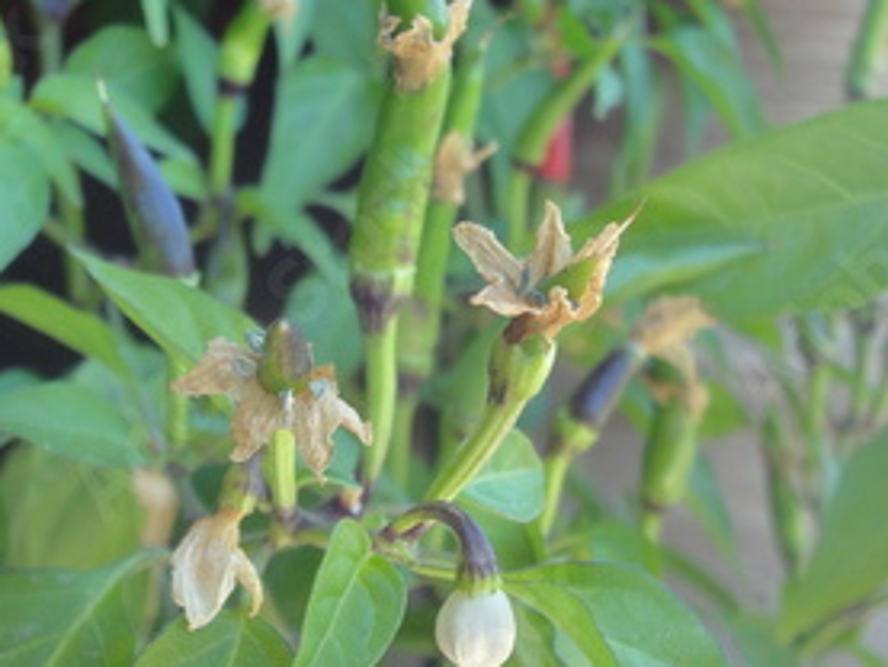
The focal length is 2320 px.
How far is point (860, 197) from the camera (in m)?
0.305
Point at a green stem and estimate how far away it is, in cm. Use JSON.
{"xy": [379, 399], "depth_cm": 27.6}
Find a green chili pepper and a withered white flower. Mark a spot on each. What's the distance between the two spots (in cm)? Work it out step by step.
Green chili pepper: pixel (395, 142), depth ~ 26.1 cm
Withered white flower: pixel (274, 405), depth ~ 23.9 cm
Difference in the image plane ~ 3.1 cm
Depth difference = 26.1 - 23.9 = 2.2 cm
Straight-line distance = sqrt(difference in the image plane**2 + depth difference**2) = sqrt(3.1**2 + 2.2**2) = 3.8 cm
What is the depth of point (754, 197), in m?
0.311
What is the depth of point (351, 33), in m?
0.387
